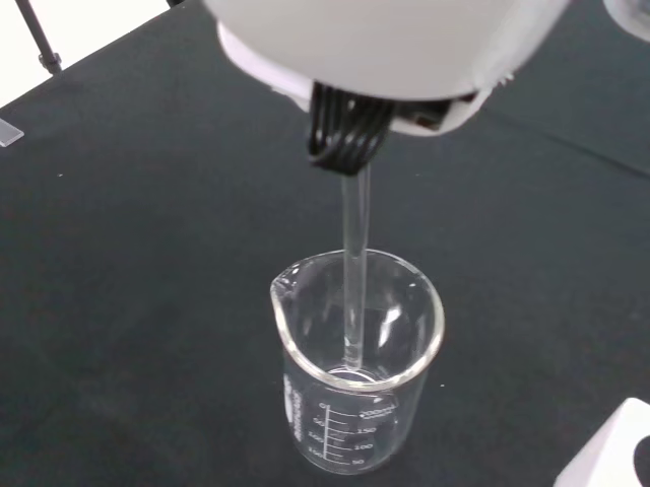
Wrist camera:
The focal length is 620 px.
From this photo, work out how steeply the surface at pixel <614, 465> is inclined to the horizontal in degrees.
Around 20°.
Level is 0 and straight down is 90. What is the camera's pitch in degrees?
Around 50°.
